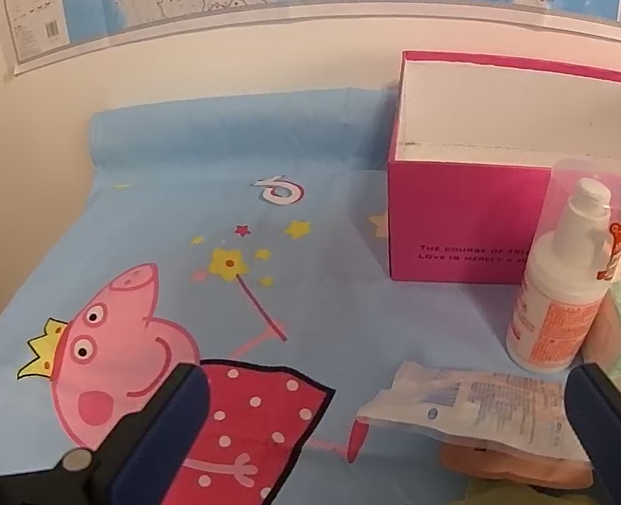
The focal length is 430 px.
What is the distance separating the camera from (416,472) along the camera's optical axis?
0.178 metres

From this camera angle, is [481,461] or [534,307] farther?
[534,307]

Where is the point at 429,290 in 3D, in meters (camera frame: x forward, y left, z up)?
(0.269, -0.076, -0.025)

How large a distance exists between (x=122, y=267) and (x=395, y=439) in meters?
0.242

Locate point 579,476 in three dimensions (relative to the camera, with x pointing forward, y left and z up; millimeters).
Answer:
(128, -102, -91)

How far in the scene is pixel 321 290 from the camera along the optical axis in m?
0.280

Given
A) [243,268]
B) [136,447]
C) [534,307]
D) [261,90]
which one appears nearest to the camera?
[136,447]

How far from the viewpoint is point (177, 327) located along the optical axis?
0.266m

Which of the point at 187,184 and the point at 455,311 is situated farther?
the point at 187,184

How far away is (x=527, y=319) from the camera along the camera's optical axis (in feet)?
0.634

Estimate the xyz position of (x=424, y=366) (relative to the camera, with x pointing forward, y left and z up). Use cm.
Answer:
(22.2, -6.1, -6.3)

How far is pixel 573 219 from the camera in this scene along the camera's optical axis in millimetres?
156

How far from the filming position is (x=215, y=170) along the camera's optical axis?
1.416 ft

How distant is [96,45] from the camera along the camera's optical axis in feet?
1.431

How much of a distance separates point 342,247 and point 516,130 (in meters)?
0.201

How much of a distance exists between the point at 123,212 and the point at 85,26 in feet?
0.849

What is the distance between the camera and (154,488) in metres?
0.074

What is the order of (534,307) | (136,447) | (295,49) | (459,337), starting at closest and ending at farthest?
(136,447) < (534,307) < (459,337) < (295,49)

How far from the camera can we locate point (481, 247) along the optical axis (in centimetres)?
24.5

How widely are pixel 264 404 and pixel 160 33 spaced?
0.401 m

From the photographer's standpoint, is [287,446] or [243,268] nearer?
[287,446]

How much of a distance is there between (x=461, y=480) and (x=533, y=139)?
312 mm

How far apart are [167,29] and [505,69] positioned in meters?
0.350
